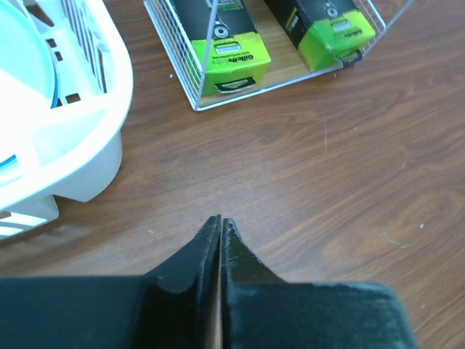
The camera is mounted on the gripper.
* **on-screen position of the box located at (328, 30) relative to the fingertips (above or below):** above
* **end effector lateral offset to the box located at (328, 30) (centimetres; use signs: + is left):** -14.2
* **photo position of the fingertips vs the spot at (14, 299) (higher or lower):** higher
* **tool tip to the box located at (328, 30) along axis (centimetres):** 34.3
